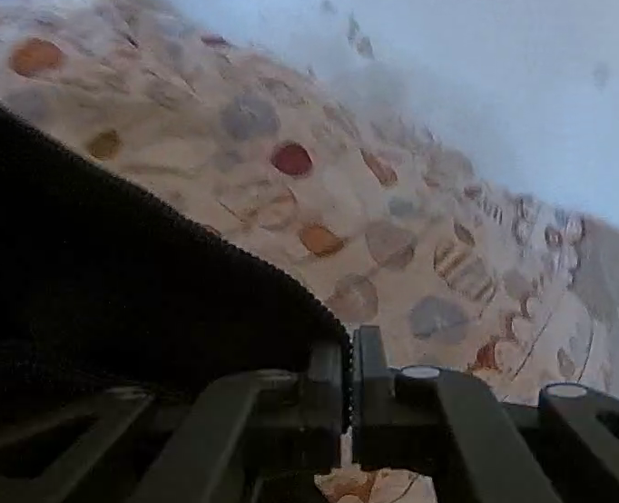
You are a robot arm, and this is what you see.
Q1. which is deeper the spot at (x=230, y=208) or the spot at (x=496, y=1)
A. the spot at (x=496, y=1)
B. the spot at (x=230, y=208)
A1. A. the spot at (x=496, y=1)

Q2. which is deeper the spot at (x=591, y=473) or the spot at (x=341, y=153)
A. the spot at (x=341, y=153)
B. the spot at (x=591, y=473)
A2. A. the spot at (x=341, y=153)

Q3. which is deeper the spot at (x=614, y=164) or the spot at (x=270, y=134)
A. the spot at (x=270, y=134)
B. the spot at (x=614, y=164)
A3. B. the spot at (x=614, y=164)

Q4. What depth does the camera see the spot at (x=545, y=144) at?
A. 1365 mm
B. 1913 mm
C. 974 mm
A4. A. 1365 mm

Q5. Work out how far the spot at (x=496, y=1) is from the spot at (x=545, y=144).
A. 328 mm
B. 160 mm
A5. A. 328 mm

